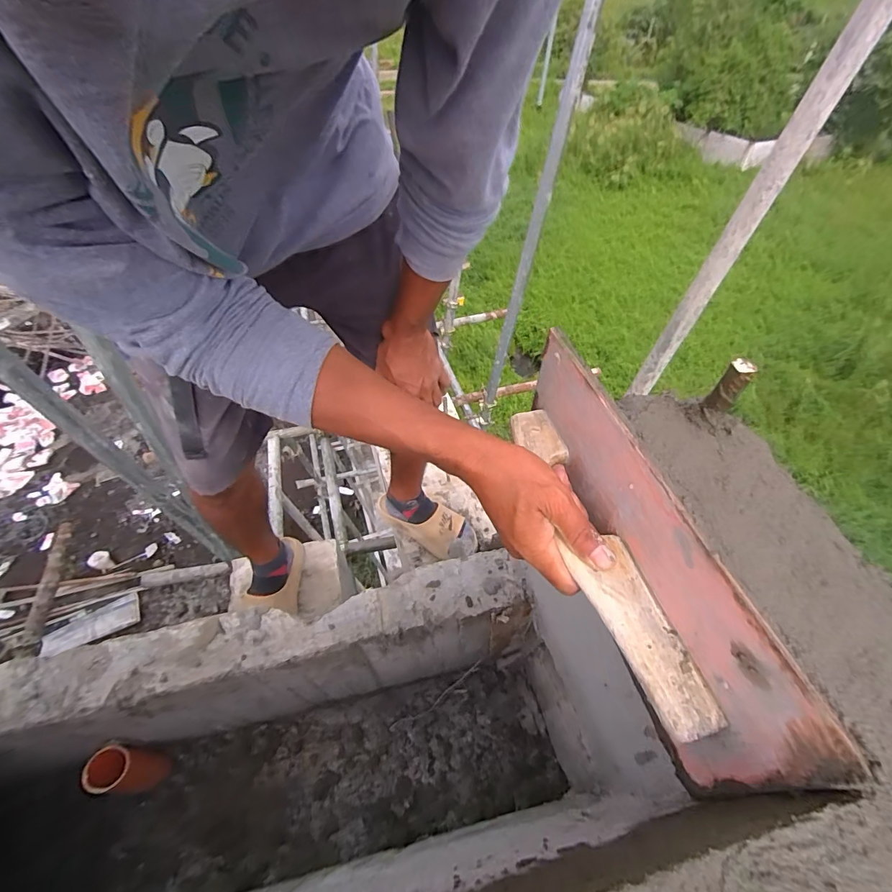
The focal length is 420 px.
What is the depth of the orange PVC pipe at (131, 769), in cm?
68.7
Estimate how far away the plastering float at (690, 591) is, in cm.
32.2
